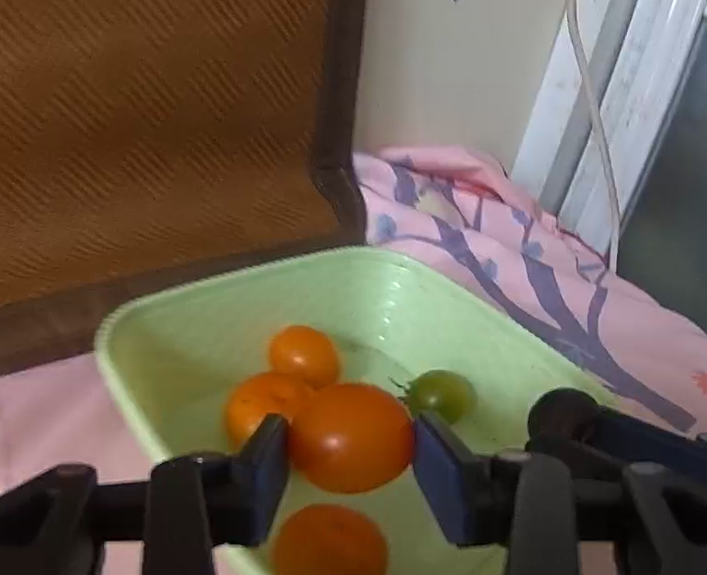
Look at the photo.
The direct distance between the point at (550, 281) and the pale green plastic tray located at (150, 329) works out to twenty-nine centimetres.
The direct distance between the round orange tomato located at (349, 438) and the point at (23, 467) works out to sixteen centimetres.
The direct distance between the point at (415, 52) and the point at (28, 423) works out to thirty-eight centimetres.
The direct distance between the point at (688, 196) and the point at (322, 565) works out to fifty centimetres.
